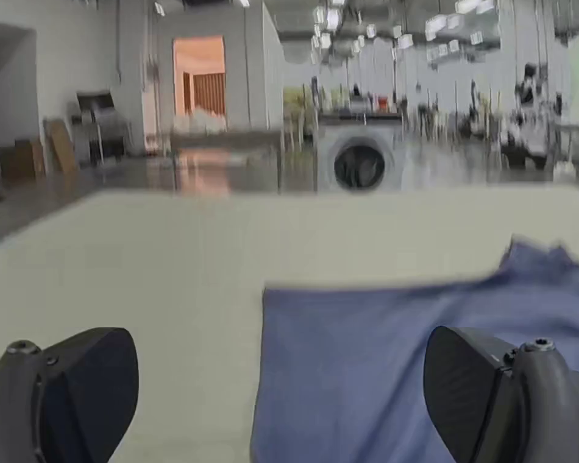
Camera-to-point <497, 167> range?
15.3 ft.
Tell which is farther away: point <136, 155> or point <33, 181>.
Point <136, 155>.
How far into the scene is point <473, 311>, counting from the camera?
1.7 ft.
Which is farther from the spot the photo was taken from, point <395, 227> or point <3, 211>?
Point <3, 211>.
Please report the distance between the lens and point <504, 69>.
19.8 ft.
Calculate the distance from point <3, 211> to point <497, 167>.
21.4 ft.
